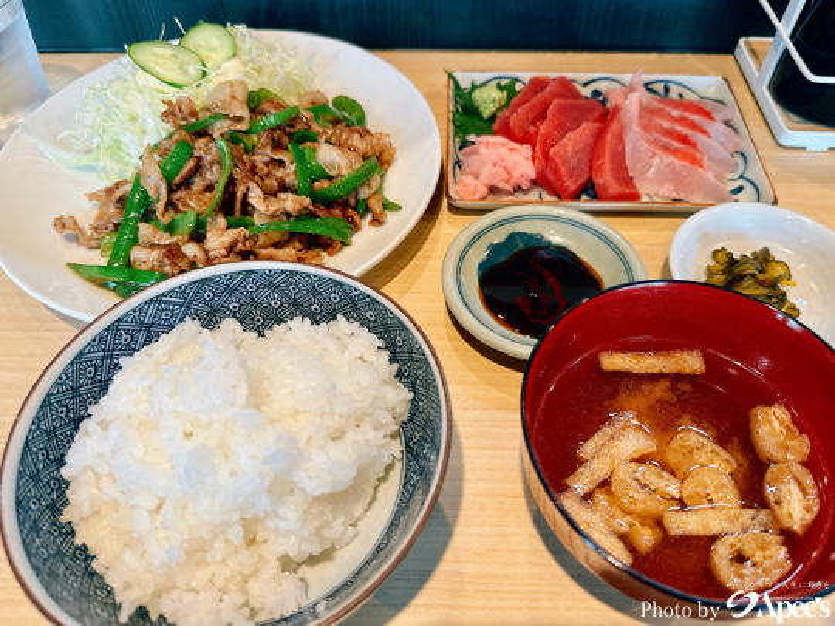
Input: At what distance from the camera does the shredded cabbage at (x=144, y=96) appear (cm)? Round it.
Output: 47 centimeters.
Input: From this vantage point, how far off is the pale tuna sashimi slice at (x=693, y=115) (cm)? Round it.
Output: 48 centimeters.
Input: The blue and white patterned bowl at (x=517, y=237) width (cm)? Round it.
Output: 9 centimeters.
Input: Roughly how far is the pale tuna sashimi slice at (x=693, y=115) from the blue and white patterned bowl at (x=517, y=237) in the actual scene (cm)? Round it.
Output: 15 centimeters.
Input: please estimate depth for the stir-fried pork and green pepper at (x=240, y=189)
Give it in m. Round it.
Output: 0.42 meters.
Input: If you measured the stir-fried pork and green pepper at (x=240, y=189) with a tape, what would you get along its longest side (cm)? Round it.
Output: 18 centimeters.
